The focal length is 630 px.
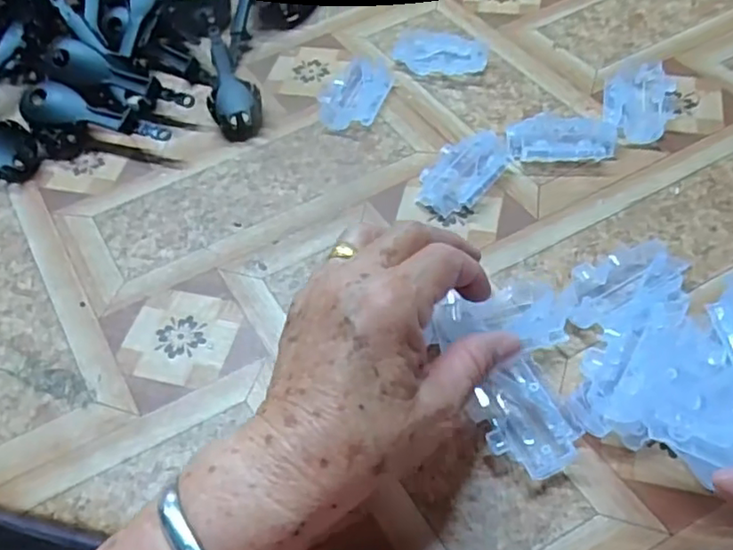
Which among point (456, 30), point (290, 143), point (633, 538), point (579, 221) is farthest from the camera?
point (456, 30)

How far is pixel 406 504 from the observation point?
0.972 feet

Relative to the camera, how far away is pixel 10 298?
15.08 inches

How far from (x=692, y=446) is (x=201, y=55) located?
434 millimetres

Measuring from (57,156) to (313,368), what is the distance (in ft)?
1.006

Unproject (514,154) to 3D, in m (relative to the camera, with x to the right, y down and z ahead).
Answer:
(0.095, -0.078, 0.402)

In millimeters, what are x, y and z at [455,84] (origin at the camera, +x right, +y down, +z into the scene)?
(65, -139, 458)

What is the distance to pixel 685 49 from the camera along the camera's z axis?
0.460m

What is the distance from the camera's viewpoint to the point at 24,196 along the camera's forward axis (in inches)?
16.97

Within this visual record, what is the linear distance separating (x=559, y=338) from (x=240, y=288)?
0.184 meters

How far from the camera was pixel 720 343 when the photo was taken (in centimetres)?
30.3

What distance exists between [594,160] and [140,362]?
0.305 meters

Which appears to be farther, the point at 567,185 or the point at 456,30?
the point at 456,30

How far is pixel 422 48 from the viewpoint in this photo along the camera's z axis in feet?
1.558

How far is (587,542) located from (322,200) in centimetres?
24.5

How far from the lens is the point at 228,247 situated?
1.287 feet

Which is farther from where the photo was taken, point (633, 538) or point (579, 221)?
point (579, 221)

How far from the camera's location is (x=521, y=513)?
289 millimetres

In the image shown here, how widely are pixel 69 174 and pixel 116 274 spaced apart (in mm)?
102

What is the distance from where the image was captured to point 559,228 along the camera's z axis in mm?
379

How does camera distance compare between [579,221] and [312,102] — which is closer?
[579,221]

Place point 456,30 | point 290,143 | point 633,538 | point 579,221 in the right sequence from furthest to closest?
point 456,30 → point 290,143 → point 579,221 → point 633,538

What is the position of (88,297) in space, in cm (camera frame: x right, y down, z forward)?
(-16.7, 1.4, 37.7)
